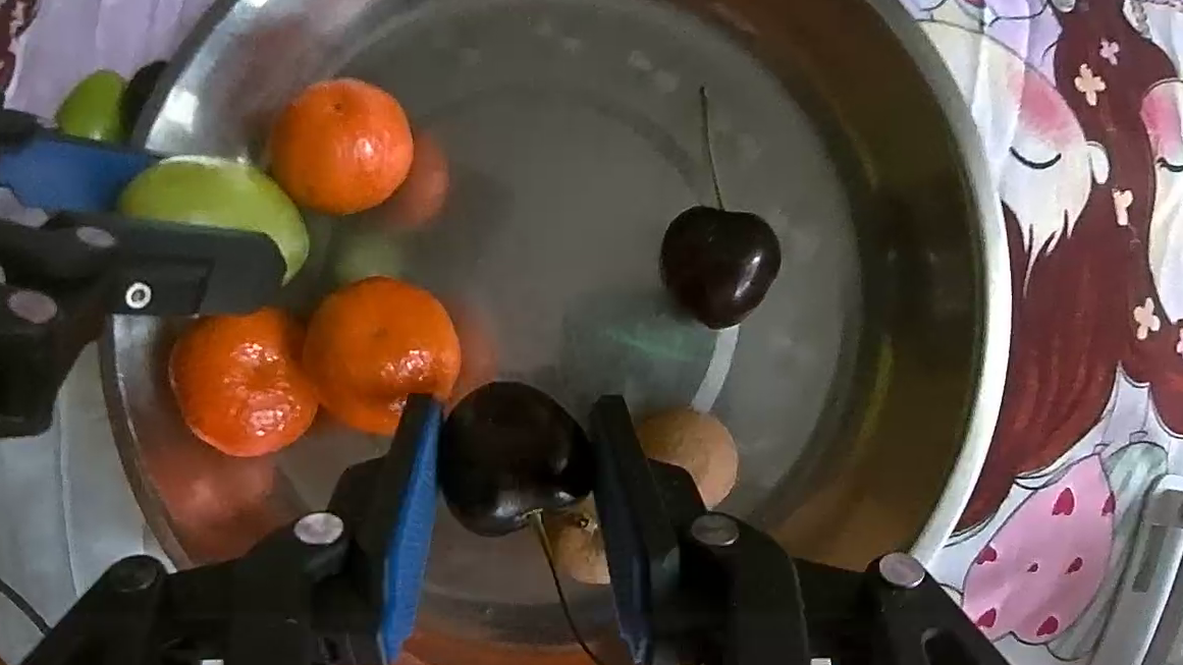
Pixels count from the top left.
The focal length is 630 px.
How wide should I open the fingers to get around the orange fruit seen at [340, 148]? Tell me briefly. In reality, the orange fruit seen at [340, 148] is 36 mm wide.
Checking: how far is the orange fruit seen at [340, 148] from my camera right now? Tell me briefly. The camera sees the orange fruit seen at [340, 148] at a depth of 146 mm.
How far into the scene is the steel bowl seen at [549, 5], counting from the camera? Tell me briefly. The estimated depth of the steel bowl seen at [549, 5] from the camera is 171 mm.
what depth is the dark fruit seen at [516, 455] at
Tell me briefly. Looking through the camera, the dark fruit seen at [516, 455] is about 107 mm away.
